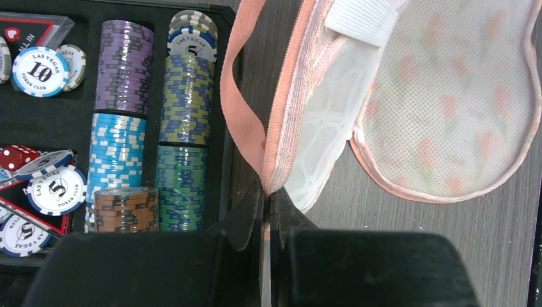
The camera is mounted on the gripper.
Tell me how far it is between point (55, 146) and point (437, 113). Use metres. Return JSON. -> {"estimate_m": 0.340}
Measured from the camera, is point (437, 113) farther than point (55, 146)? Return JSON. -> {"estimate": true}
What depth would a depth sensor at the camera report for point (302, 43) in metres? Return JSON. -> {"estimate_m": 0.107}
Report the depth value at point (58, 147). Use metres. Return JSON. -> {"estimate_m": 0.217}
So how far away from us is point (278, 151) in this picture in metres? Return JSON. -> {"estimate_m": 0.114}
